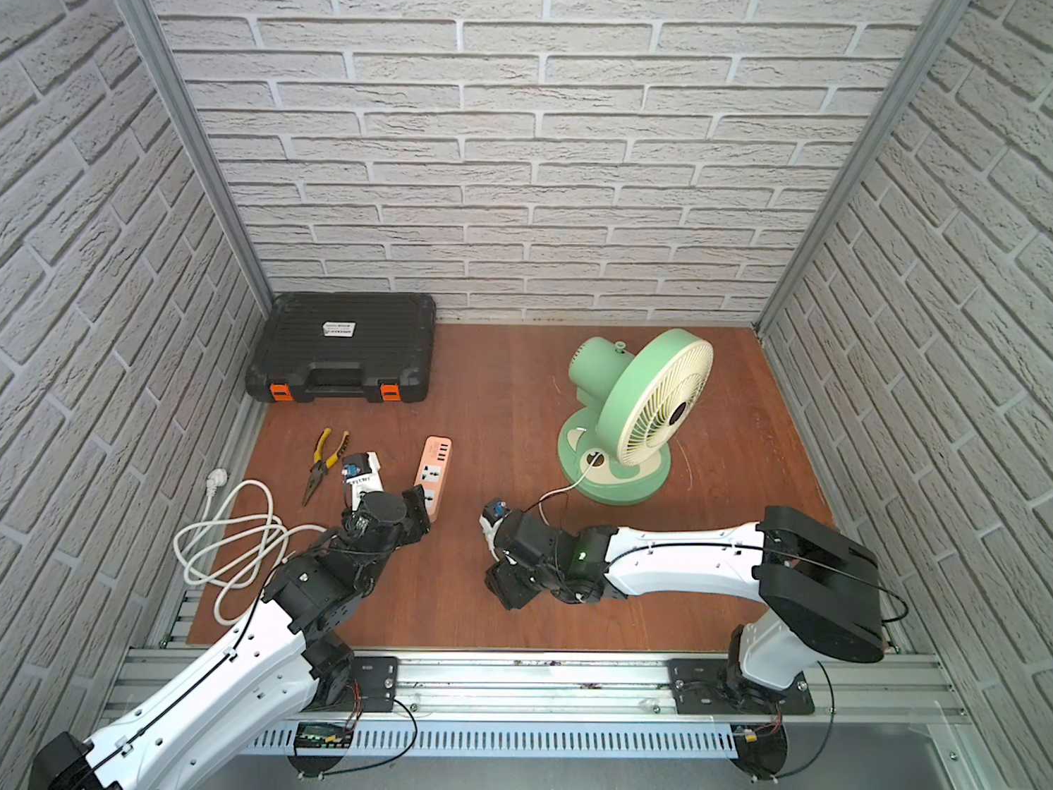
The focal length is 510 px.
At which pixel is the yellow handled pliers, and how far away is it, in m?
(315, 476), 0.962 m
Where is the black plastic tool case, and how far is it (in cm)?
(322, 343), 109.5 cm
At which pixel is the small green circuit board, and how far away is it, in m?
(328, 735), 0.722 m
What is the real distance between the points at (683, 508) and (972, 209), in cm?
62.4
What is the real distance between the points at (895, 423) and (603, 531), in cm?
59.8
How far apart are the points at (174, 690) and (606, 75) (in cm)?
98.8
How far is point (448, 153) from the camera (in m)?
0.942
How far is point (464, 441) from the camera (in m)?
1.027
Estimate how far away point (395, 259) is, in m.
1.135
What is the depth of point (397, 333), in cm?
110.7
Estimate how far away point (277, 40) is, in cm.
80.3
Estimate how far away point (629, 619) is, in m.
0.818
